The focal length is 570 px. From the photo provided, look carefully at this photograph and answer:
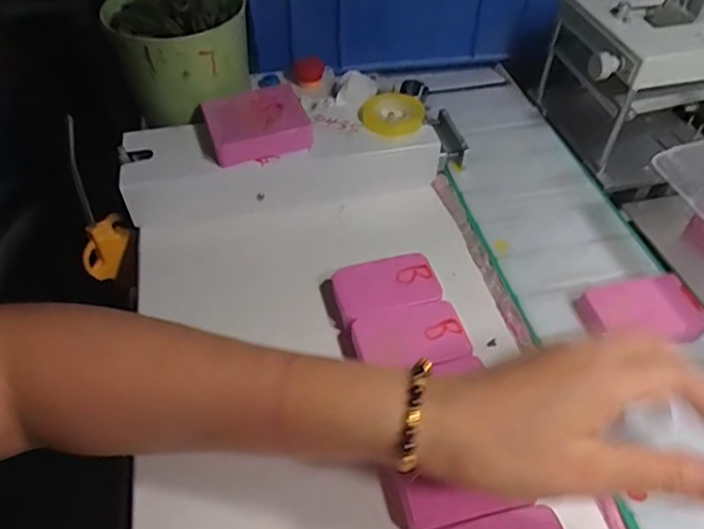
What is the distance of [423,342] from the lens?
36.6 centimetres

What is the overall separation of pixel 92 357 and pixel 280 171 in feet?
0.790

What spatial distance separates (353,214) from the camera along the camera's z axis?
1.599 feet

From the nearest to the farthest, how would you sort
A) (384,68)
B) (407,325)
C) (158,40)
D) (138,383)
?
(138,383), (407,325), (158,40), (384,68)

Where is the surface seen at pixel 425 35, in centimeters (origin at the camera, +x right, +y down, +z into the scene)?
(7.9, -24.4, 60.8)

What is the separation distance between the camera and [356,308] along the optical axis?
386mm

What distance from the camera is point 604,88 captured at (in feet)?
1.493

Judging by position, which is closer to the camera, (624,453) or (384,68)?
(624,453)

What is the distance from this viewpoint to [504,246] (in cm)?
43.7

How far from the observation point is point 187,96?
19.20 inches

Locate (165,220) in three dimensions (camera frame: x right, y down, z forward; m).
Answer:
(-0.153, -0.036, 0.469)

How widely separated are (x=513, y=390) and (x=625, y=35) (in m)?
0.360

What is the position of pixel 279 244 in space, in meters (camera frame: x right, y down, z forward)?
(-0.063, -0.017, 0.490)

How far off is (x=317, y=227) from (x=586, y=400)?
11.68 inches

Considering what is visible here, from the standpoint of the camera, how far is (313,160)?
465 mm

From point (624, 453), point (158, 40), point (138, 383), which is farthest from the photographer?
point (158, 40)

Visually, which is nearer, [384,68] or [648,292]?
[648,292]

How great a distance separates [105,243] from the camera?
478 mm

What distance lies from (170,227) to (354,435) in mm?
291

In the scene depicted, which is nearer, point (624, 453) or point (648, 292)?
point (624, 453)

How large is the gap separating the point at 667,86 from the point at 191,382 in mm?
414

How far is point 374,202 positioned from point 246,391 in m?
0.258

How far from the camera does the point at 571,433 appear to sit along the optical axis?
227 mm
